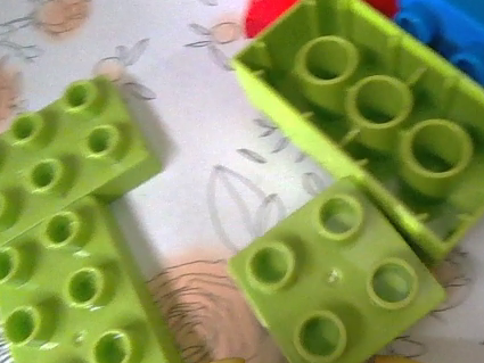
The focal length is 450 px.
Operator: Is the green lego near [331, 280] small enough across to fit between gripper fingers set to 6 cm? Return JSON.
Robot: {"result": true}
Operator: Centring the green lego near [331, 280] horizontally in the frame: does it need to travel right or left? Return JSON.
Robot: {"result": "left"}
